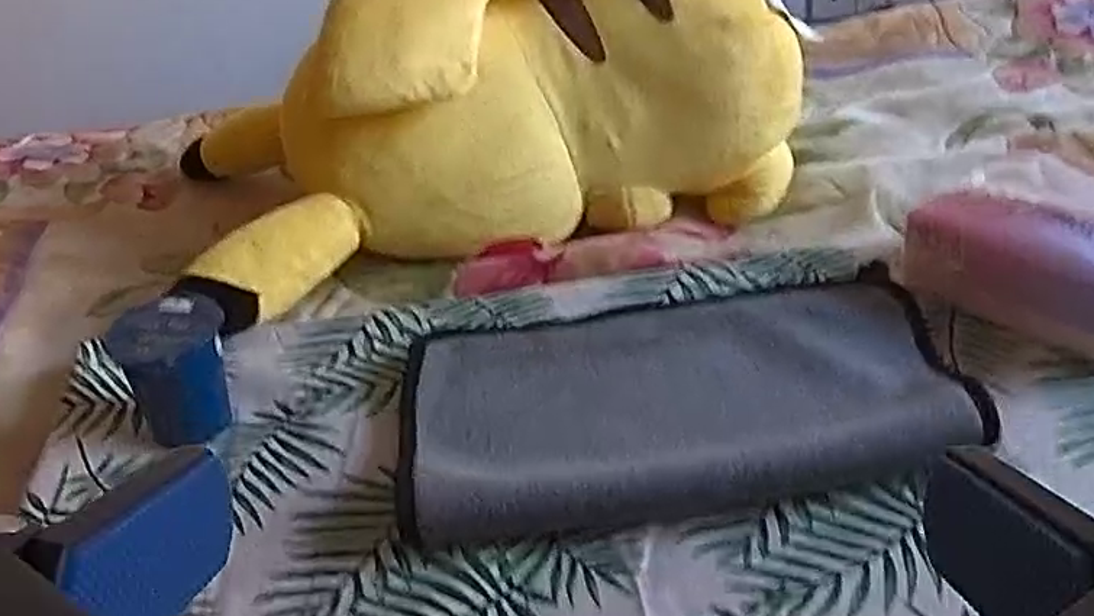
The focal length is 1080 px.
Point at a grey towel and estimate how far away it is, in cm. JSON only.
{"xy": [678, 408], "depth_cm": 54.1}
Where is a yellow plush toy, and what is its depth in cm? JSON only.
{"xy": [533, 118], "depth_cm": 73.9}
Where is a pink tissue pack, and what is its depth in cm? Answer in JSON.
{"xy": [1041, 277], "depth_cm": 56.5}
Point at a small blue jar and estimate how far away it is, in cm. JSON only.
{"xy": [178, 379], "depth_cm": 53.1}
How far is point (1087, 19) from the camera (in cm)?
103.6
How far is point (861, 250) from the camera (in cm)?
68.8
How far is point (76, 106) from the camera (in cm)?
172.6
